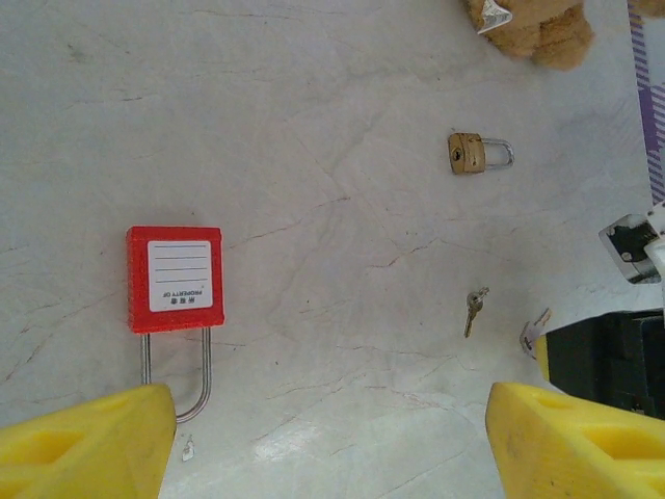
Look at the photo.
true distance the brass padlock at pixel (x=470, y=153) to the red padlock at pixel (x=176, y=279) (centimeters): 22.8
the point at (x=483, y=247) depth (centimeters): 32.1
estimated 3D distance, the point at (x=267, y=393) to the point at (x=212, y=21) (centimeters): 19.9
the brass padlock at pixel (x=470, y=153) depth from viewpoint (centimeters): 30.1
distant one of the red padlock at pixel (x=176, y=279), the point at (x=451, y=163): point at (x=451, y=163)
